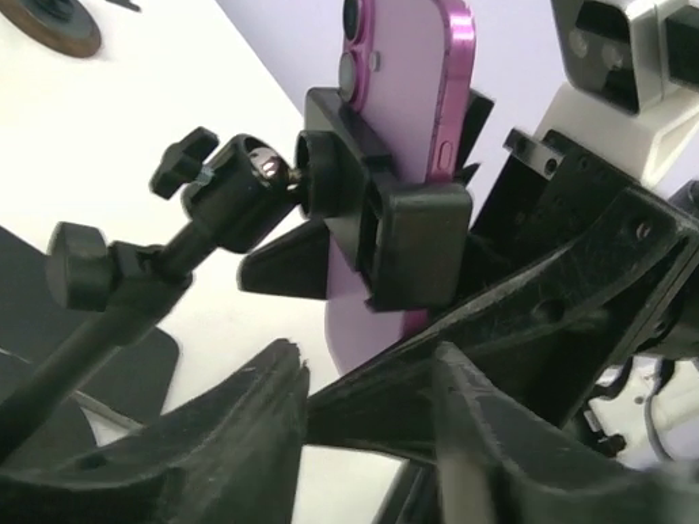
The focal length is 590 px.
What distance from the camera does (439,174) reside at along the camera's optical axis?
0.483 ft

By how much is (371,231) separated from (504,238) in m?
0.098

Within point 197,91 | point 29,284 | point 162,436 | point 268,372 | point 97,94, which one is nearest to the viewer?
point 162,436

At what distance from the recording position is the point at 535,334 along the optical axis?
0.543 feet

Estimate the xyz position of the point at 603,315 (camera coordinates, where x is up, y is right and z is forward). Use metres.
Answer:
(-0.016, 0.076, 0.171)

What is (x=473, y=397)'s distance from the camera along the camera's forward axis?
0.344 ft

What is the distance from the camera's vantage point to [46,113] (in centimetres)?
42.8

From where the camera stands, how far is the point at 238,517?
102mm

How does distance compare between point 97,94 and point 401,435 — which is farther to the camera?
point 97,94

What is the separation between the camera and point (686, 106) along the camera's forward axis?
18.7 centimetres

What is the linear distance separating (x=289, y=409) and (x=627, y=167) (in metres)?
0.145

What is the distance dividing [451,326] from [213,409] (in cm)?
8.9

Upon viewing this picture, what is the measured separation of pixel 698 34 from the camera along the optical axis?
0.555 feet

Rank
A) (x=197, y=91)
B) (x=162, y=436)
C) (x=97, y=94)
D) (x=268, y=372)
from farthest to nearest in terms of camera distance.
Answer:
(x=197, y=91)
(x=97, y=94)
(x=268, y=372)
(x=162, y=436)

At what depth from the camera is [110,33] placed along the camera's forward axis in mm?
561

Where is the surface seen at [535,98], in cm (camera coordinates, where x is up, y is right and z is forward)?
(20.7, 23.6, 73.9)

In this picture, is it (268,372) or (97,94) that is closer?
(268,372)

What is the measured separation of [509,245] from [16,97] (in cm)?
35.6

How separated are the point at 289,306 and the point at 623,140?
0.354m

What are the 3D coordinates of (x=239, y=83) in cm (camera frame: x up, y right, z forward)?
(21.1, -12.9, 71.4)

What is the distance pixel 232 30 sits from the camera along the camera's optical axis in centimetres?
79.7

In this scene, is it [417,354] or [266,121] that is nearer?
[417,354]

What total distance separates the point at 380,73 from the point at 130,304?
0.099 meters
